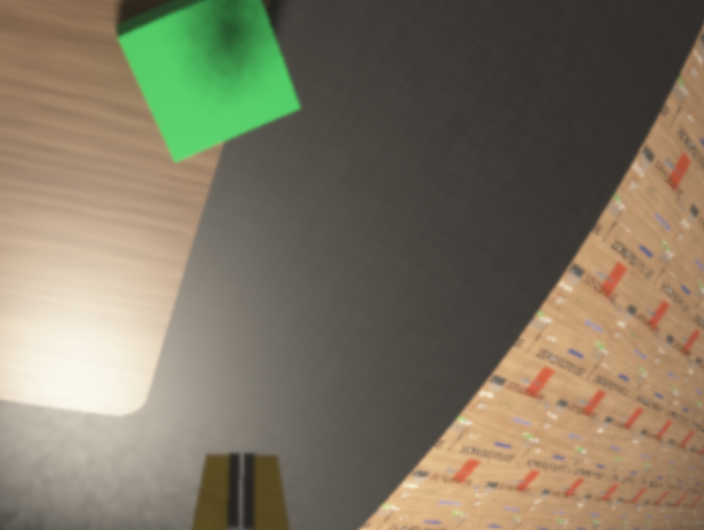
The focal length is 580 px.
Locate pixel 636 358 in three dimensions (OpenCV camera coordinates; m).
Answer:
(0.825, 0.259, 1.528)

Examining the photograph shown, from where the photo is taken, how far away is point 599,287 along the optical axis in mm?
1294

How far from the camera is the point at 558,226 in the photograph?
0.890 feet

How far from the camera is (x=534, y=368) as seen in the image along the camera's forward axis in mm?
1337

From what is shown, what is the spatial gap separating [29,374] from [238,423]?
0.096 m

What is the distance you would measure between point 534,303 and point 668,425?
2.008 m

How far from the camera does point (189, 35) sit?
0.439 feet

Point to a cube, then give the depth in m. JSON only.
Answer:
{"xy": [207, 65], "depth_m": 0.139}

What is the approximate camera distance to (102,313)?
20.0 cm

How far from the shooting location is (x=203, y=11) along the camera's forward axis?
132 millimetres

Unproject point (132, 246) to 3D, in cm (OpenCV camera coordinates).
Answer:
(-7.7, -0.7, 19.3)

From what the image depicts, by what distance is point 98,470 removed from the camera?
236mm

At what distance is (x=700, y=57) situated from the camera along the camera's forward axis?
1105mm
